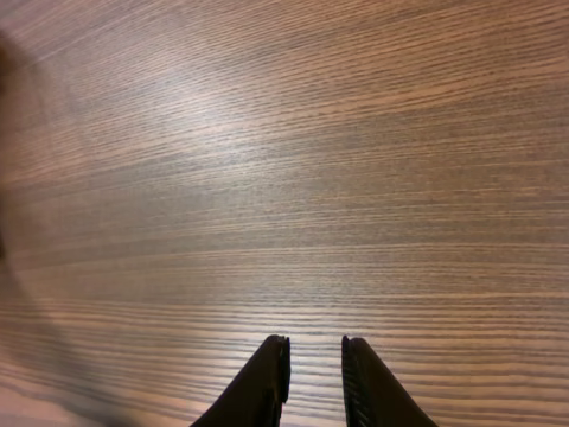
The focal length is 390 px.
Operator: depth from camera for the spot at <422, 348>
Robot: Roughly 253 millimeters from the viewpoint.
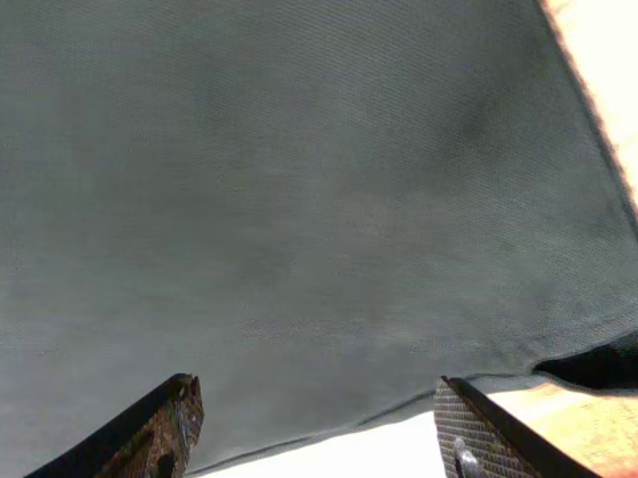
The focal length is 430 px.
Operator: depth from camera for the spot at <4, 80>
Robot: Roughly 119 millimeters from the viewpoint.
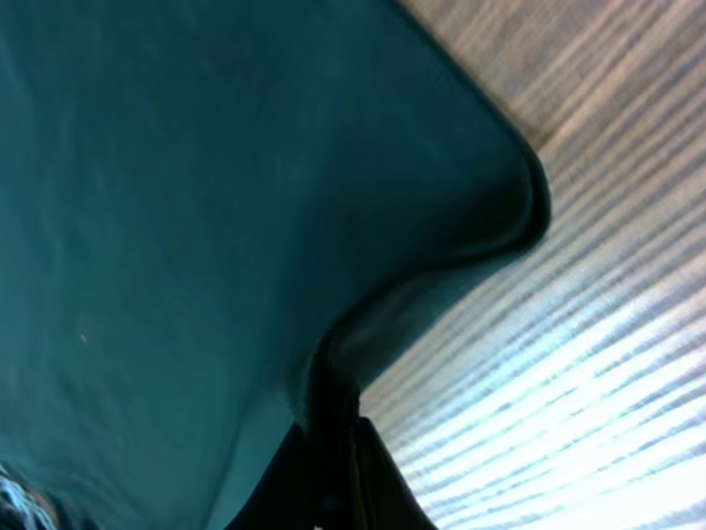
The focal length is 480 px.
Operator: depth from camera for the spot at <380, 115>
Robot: Roughly 158 millimeters from the viewpoint.
